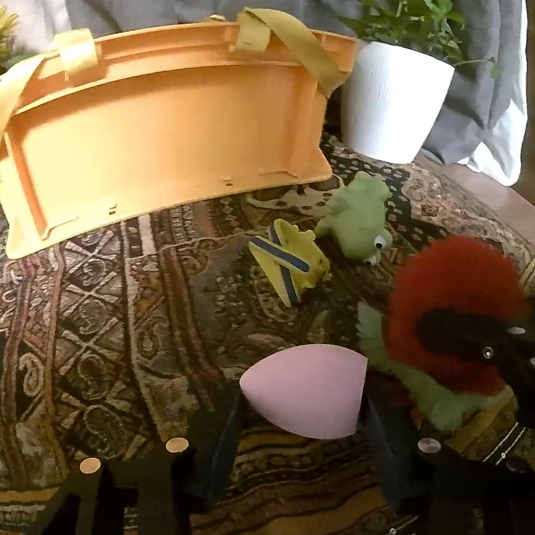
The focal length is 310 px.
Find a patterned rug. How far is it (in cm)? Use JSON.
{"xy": [55, 357], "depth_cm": 12.4}
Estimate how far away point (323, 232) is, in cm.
20.3
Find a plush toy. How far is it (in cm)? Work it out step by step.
Pixel: (354, 220)
Endpoints: (332, 196), (392, 239)
Apparent size = √((392 - 332)² + (239 - 196)²) = 74 px
Actual size ≈ 4.6 cm
Depth = focal length × actual size / apparent size = 310 × 4.6 / 74 = 19.3 cm
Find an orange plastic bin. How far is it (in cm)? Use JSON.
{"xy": [122, 126], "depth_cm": 14.9}
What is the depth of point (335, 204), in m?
0.181
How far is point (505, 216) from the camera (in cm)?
32.2
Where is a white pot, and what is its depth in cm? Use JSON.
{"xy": [395, 87], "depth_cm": 27.0}
